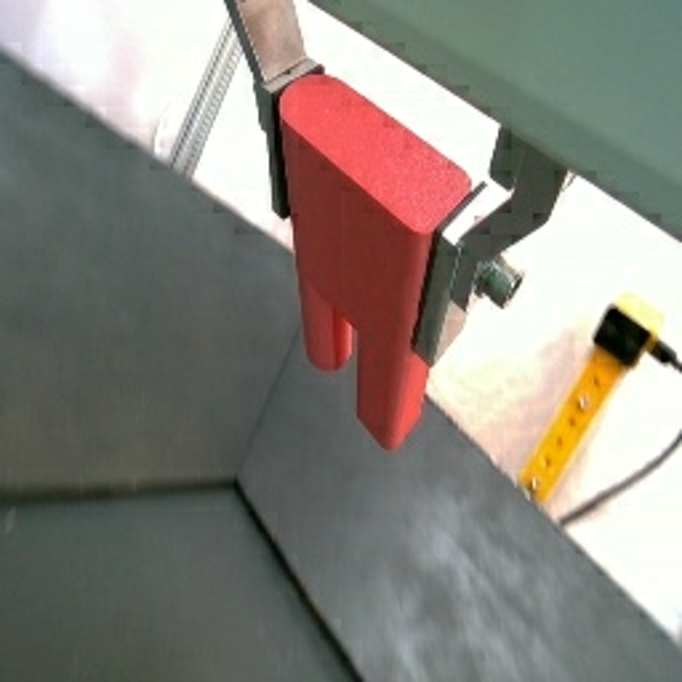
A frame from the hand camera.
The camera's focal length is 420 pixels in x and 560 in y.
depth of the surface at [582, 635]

32.6 centimetres

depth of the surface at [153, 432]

32.2 centimetres

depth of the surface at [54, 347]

26.7 centimetres

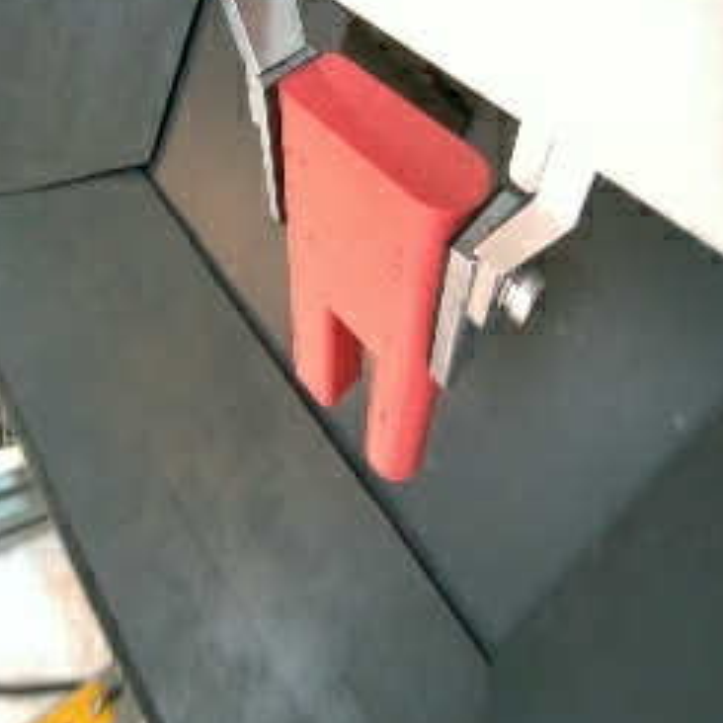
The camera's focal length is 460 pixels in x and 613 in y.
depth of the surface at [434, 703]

33.4 centimetres

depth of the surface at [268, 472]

39.0 centimetres

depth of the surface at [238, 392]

41.5 centimetres

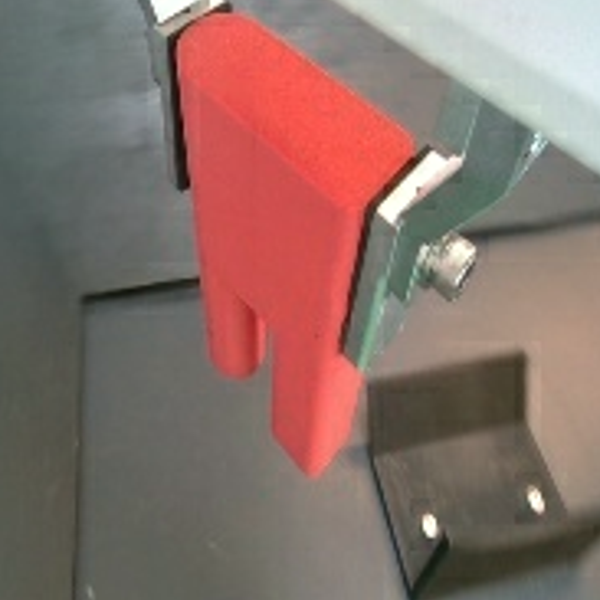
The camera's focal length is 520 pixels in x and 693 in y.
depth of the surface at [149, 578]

30.8 centimetres

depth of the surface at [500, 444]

37.7 centimetres

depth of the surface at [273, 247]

13.3 centimetres

